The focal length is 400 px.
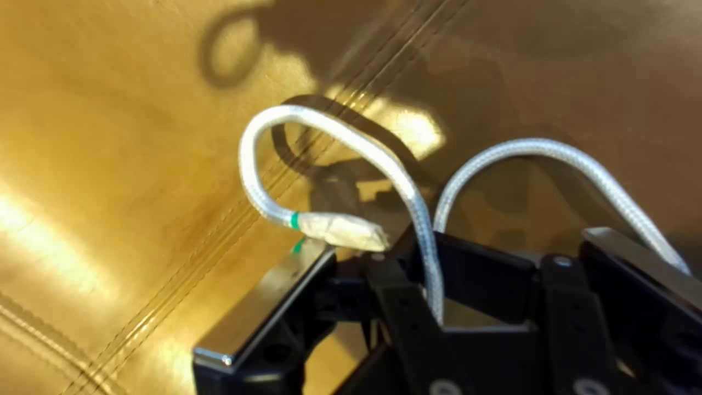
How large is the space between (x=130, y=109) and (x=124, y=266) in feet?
0.26

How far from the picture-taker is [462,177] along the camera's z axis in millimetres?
165

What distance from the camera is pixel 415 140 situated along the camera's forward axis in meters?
0.17

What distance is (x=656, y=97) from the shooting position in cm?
15.0

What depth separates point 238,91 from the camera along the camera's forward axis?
174 millimetres

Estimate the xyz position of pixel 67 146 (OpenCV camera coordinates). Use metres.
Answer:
(-0.135, -0.024, 0.192)

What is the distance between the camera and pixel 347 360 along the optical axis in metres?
0.12

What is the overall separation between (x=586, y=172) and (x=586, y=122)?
0.064 feet

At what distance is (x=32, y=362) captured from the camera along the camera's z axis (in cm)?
20.9

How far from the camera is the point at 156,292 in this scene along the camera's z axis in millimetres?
207

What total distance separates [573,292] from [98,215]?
20.7cm

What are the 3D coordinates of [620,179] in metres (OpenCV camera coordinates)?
(0.108, -0.007, 0.161)

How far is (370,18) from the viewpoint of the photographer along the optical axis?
0.520 ft

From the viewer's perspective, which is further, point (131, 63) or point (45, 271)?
point (45, 271)

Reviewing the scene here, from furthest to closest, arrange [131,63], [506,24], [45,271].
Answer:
[45,271], [131,63], [506,24]

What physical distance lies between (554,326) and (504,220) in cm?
8.9

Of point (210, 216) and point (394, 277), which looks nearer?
point (394, 277)
